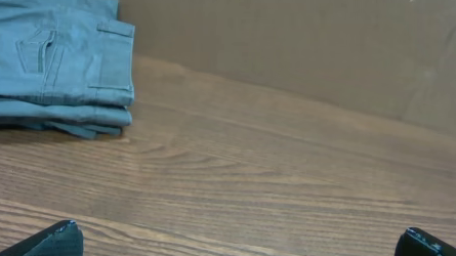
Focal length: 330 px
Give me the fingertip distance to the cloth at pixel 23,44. approx 40.3 centimetres
